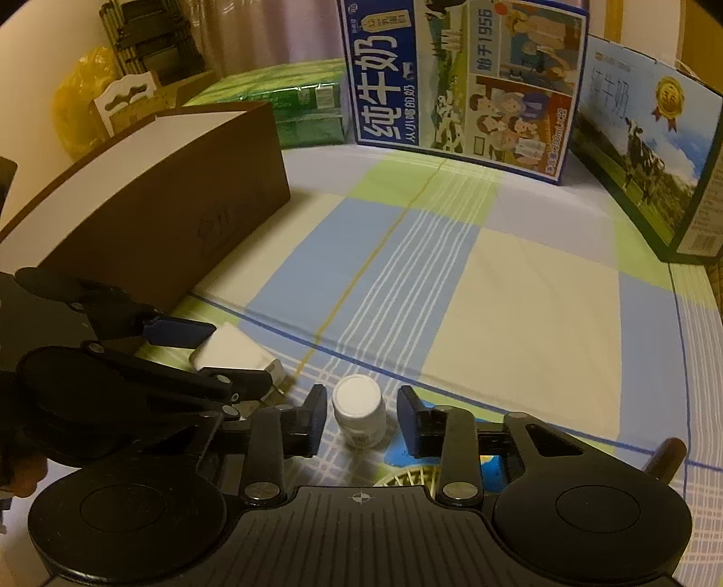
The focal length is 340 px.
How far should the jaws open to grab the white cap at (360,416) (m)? I'd say 0.026 m.
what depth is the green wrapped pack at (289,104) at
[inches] Close to 15.3 in.
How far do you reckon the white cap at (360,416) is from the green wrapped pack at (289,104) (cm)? I get 41.6 cm.
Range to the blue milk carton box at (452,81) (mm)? Maybe 310 mm.
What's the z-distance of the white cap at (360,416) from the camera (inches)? Looks like 6.1 in.
